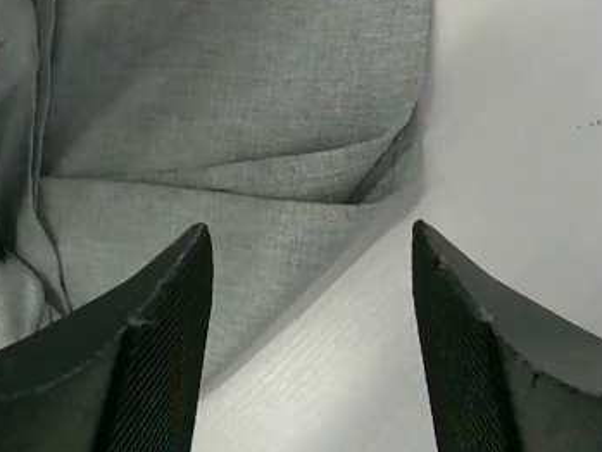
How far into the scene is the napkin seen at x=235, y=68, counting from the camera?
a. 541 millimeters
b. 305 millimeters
b.
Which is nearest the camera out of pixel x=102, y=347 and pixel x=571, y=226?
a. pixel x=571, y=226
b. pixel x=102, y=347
b.
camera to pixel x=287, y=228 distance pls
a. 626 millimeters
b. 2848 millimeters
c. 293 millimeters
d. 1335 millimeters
c.
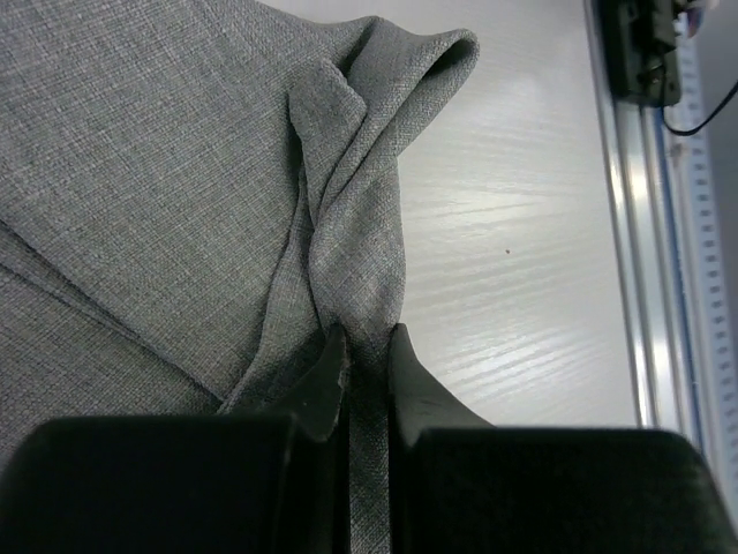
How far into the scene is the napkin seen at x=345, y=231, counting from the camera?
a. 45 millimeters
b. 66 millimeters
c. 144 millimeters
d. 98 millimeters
c.
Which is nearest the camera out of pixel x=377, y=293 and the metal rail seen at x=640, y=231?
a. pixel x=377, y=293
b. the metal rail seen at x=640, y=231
a.
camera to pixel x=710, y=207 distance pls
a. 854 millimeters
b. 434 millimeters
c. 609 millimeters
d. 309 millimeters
d.
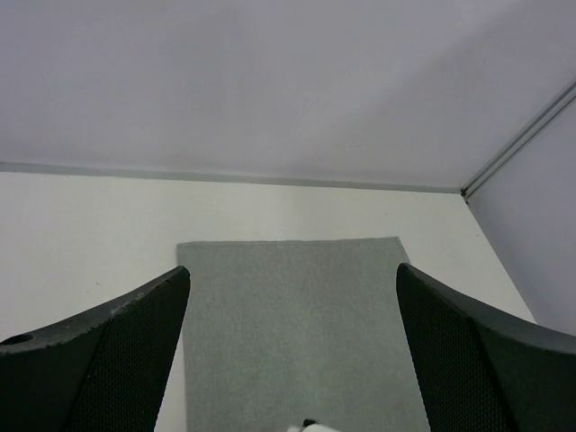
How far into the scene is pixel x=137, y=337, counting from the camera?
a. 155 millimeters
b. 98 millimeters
b.
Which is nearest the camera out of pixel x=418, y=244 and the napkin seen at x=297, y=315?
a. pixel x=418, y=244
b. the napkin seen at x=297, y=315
b.
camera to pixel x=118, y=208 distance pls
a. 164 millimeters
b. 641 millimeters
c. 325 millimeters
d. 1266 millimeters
b.
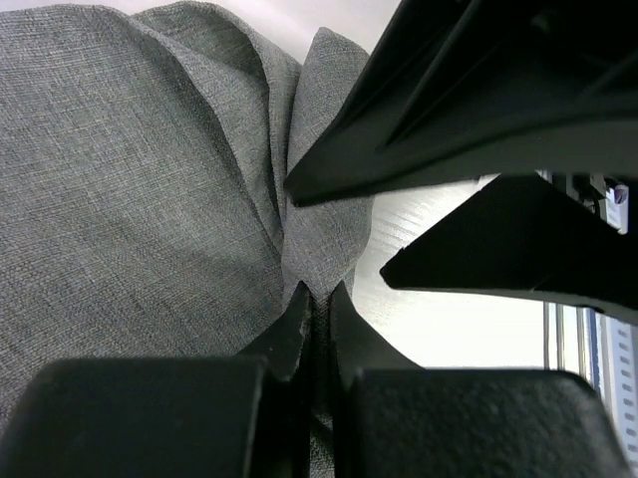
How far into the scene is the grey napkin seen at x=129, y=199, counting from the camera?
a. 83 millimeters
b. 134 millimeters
b.
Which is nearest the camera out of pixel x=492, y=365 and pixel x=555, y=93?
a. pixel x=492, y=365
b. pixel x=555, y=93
b.
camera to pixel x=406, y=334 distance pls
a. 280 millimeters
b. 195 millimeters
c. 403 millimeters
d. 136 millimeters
b.
